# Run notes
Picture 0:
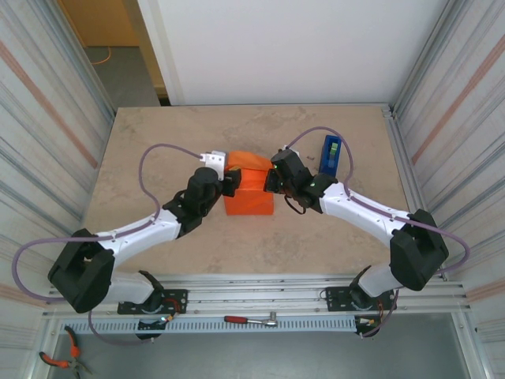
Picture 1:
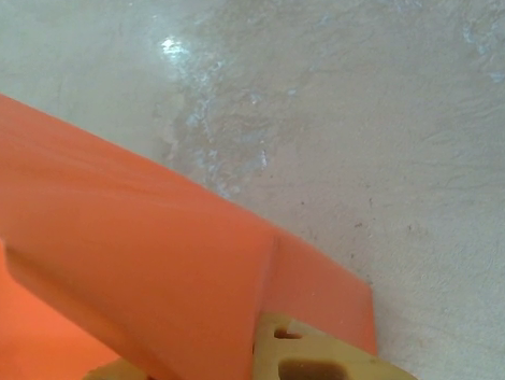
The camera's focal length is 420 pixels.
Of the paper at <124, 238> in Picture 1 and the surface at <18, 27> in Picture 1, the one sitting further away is the surface at <18, 27> in Picture 1.
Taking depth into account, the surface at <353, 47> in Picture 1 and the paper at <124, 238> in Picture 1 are 23 cm apart.
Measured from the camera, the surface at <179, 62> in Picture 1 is 31 cm away.
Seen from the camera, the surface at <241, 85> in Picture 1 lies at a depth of 29 cm.
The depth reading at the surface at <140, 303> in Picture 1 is 6 cm.
